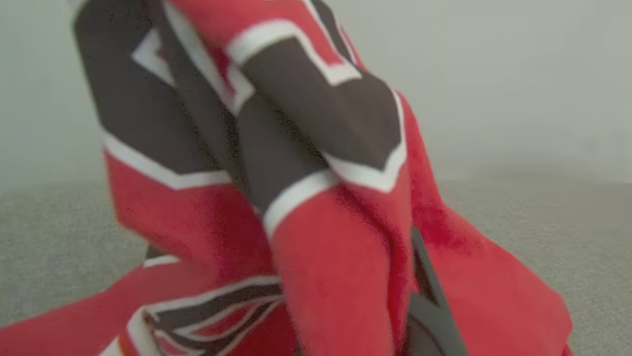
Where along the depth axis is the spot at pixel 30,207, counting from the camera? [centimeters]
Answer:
24.7 centimeters.
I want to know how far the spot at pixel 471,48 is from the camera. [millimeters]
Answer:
484 millimeters.
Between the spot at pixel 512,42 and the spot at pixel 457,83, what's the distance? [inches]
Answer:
3.0 inches.
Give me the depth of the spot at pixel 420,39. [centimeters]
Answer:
46.8 centimeters.
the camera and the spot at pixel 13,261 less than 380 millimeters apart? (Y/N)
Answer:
Y.
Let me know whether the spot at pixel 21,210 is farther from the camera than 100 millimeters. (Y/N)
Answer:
Y.
